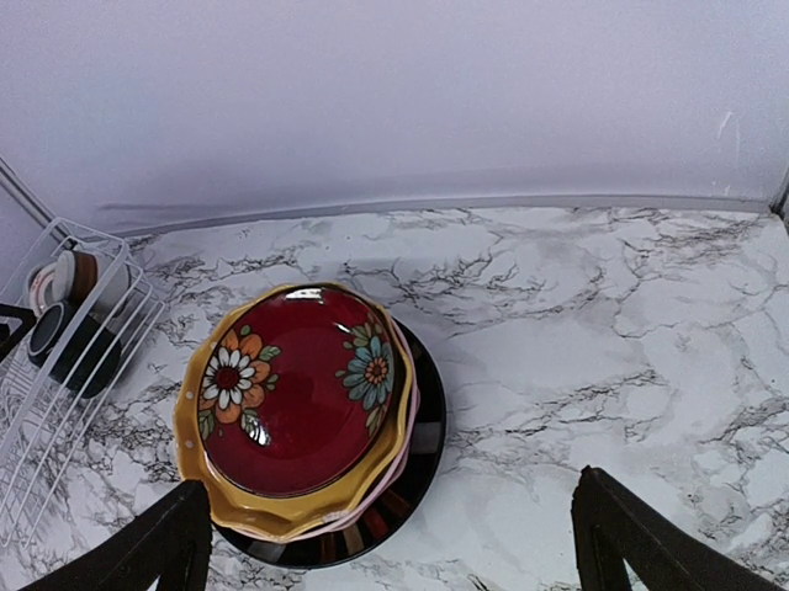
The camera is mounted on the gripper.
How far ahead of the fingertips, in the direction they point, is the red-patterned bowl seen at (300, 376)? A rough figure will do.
About 18 centimeters
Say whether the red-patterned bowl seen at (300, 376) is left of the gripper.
Yes
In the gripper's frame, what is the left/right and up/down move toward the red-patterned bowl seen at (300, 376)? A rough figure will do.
Left 6 centimeters; down 10 centimeters
